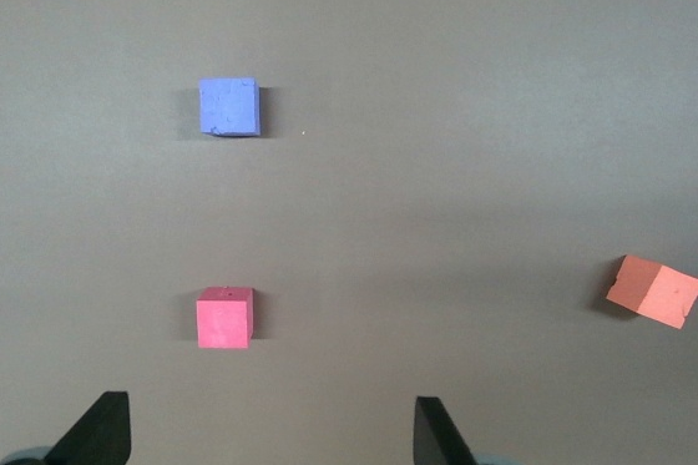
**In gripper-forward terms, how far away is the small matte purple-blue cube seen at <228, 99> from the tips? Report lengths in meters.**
0.383 m

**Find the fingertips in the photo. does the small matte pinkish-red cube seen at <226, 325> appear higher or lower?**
higher

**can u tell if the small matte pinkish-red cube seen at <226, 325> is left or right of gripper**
left

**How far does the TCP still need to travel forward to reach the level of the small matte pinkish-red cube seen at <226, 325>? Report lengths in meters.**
0.405 m

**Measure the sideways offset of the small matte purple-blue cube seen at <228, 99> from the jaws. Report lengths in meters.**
0.072 m to the left

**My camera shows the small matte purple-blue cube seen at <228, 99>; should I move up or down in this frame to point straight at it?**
up

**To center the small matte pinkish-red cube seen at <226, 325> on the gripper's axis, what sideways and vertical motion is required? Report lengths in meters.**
0.082 m to the left and 0.075 m down

